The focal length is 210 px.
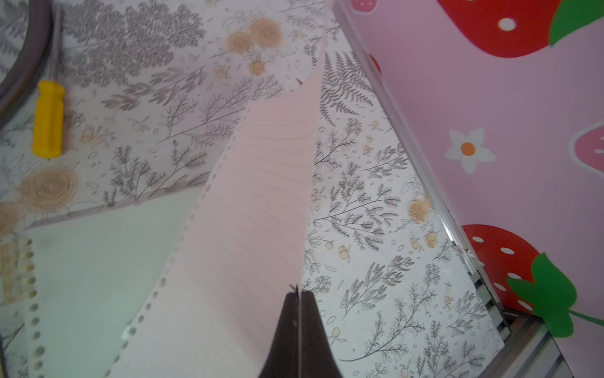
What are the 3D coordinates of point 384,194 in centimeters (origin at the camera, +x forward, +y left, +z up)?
(31.4, -12.5, -1.1)

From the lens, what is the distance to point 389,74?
11.46 inches

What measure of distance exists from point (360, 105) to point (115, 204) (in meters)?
0.319

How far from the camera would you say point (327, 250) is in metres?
0.267

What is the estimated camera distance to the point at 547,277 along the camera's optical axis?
23.9 cm

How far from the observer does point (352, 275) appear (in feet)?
0.890

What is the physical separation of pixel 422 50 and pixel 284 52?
0.647 feet

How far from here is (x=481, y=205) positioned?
0.260 meters

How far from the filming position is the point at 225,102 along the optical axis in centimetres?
28.0

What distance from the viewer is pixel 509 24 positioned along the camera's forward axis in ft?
0.620

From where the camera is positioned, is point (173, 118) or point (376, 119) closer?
point (173, 118)

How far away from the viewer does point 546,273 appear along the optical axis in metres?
0.238

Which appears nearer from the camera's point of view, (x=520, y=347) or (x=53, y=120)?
(x=53, y=120)

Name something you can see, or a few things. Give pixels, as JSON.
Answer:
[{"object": "loose page", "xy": [248, 229]}]

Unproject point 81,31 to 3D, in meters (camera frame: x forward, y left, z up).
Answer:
(0.235, 0.243, 0.162)

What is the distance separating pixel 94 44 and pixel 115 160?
13.3cm

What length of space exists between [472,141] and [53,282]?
41.6 cm

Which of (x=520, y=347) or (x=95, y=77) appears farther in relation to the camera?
(x=520, y=347)
